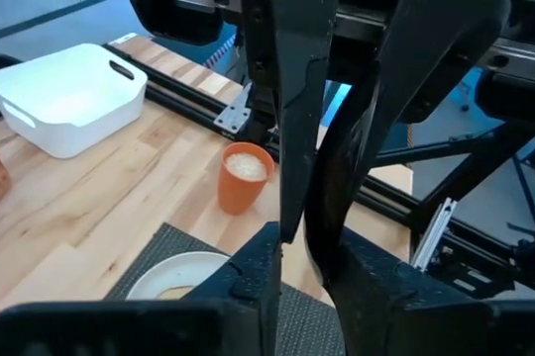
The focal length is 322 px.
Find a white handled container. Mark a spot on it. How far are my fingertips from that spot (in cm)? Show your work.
Where the fingertips would meet: at (304, 236), depth: about 11.0 cm
White handled container: at (68, 83), depth: about 51.6 cm
Ahead = object depth - fingertip depth = 51.6 - 11.0 = 40.6 cm
Right of the fingertips: about -34.4 cm
Down from the fingertips: about -17.8 cm
Total distance = sqrt(ahead^2 + right^2 + down^2) = sqrt(40.6^2 + (-34.4)^2 + (-17.8)^2) = 56.1 cm
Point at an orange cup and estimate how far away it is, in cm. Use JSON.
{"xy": [246, 178], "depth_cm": 47.1}
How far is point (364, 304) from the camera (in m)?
0.071
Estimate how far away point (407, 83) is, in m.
0.087
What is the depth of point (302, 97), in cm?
9.5
